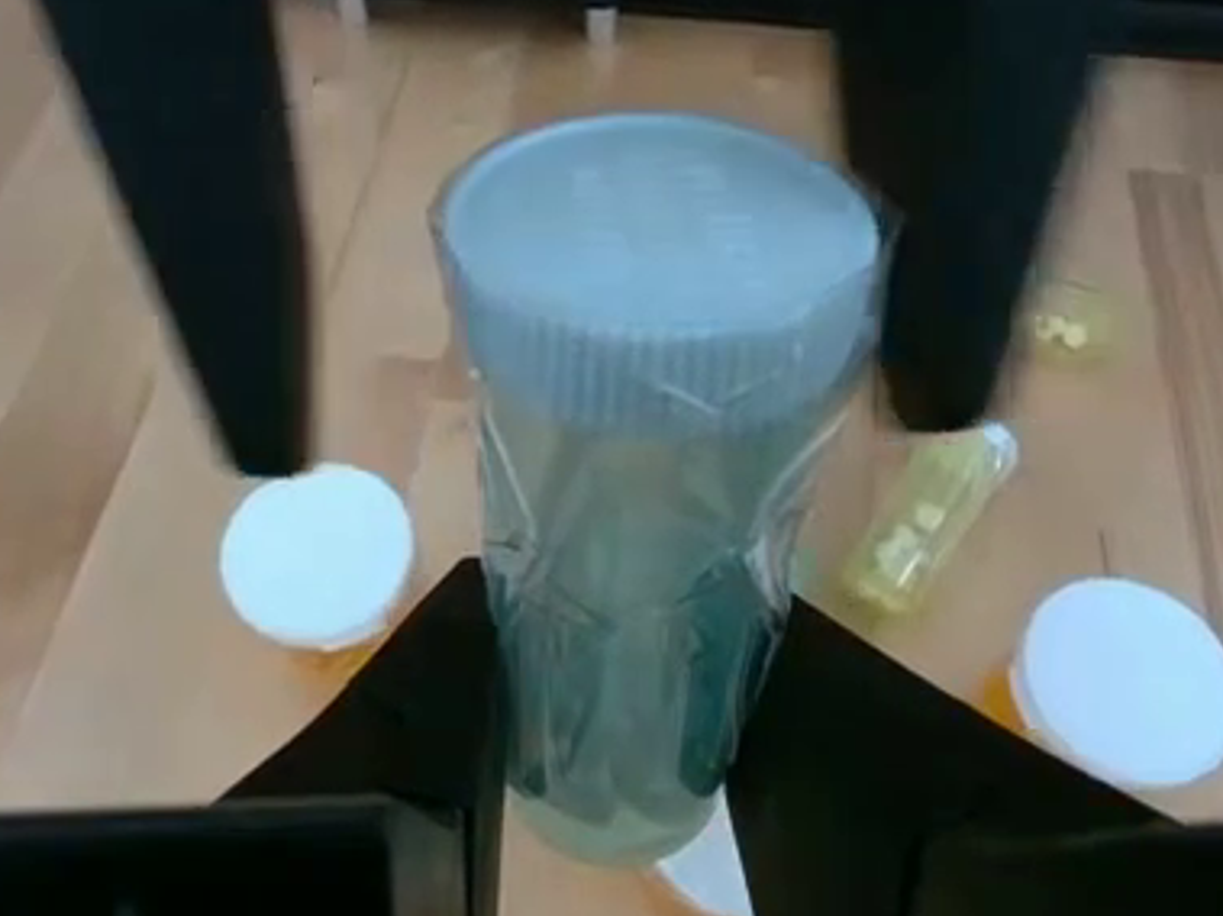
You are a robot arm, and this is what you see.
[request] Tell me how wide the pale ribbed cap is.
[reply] About 0.027m, judging by the image.
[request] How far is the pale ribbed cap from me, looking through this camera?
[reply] Somewhere near 0.066m.
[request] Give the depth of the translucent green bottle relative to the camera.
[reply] About 0.069m from the camera.
